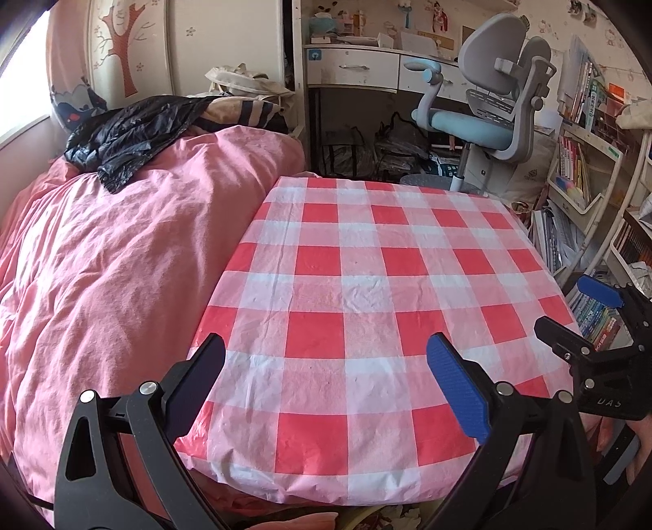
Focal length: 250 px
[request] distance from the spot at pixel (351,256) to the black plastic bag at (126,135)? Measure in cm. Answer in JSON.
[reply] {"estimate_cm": 74.3}
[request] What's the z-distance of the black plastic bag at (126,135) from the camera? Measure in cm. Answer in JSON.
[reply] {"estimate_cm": 49.4}
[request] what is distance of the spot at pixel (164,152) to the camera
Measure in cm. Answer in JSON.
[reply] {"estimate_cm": 44.9}
